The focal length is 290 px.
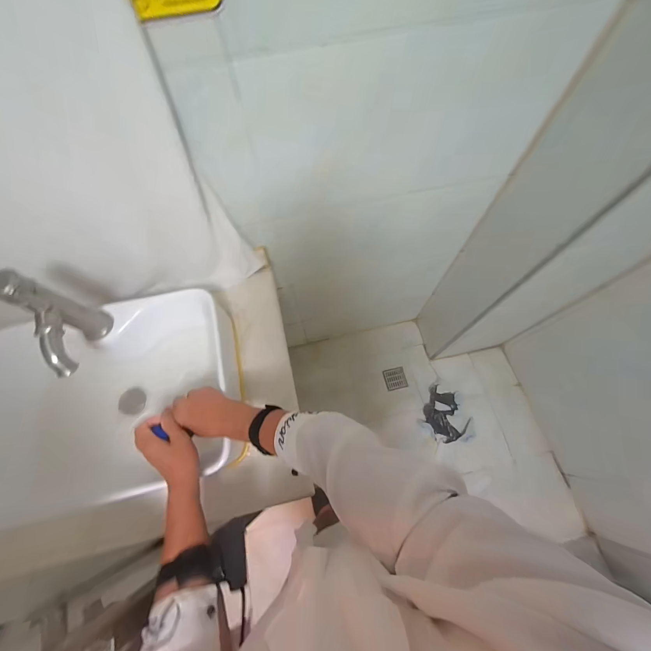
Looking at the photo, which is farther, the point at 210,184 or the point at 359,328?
the point at 359,328

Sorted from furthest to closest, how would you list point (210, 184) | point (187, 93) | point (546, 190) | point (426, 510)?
point (546, 190) → point (210, 184) → point (187, 93) → point (426, 510)

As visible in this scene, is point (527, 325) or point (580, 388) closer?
point (580, 388)

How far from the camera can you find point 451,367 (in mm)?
1394

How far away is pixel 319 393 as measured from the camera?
4.586 feet

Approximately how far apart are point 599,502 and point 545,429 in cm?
27.6

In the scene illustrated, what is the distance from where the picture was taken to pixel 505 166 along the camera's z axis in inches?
33.88

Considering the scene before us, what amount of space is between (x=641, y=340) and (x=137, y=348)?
4.503 ft

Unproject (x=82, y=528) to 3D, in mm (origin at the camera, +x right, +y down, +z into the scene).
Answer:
(-608, 507, 713)

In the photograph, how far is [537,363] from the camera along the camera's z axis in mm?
1260

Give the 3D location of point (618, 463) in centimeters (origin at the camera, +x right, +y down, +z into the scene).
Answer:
(96.7, 45.7, 94.1)

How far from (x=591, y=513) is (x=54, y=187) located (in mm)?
1849

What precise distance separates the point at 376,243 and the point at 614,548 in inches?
56.27

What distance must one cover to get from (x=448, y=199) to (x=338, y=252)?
1.655 feet

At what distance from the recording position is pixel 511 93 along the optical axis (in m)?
0.795

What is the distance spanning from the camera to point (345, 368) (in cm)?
144.1

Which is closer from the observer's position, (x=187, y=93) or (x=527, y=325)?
(x=187, y=93)

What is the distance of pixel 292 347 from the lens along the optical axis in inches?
56.82

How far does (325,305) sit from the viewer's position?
4.749 ft

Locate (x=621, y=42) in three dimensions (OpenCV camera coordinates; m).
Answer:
(0.446, -0.426, 0.429)

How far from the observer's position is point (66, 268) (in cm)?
61.0

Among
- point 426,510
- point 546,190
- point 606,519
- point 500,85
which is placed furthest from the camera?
point 606,519

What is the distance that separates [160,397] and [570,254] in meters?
1.358
